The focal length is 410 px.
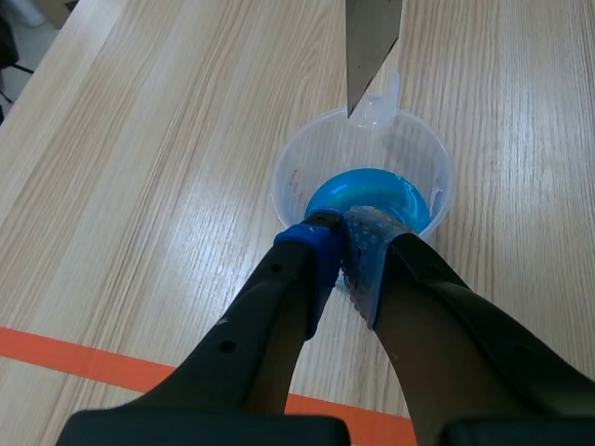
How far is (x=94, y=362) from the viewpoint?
281mm

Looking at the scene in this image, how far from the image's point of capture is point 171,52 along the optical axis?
42.3 centimetres

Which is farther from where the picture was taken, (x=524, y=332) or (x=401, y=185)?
(x=401, y=185)

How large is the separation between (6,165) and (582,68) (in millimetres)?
518

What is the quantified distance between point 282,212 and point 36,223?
10.27 inches

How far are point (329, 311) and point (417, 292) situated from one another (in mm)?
181

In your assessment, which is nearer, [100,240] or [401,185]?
[401,185]

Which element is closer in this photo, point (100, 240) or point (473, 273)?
point (473, 273)

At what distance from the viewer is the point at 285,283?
86 mm

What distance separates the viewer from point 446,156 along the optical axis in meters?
0.196

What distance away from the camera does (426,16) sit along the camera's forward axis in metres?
0.371

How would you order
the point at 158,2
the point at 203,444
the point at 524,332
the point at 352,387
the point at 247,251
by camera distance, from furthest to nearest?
the point at 158,2
the point at 247,251
the point at 352,387
the point at 524,332
the point at 203,444

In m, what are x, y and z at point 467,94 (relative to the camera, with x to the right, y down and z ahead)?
(0.136, -0.103, 0.321)

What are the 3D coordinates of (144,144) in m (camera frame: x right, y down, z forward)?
(-0.140, -0.072, 0.370)

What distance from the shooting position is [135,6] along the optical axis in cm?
47.6

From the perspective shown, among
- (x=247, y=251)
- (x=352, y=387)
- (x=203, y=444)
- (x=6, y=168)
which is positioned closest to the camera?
(x=203, y=444)

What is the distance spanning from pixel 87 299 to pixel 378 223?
27.0cm

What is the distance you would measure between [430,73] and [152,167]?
0.826 feet

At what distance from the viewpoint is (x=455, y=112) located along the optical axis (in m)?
0.316

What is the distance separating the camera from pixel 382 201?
0.846ft

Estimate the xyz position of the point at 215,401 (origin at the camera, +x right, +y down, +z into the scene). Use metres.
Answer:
(-0.012, 0.026, 0.058)

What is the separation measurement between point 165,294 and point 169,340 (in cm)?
3.5

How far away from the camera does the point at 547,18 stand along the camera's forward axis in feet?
1.119
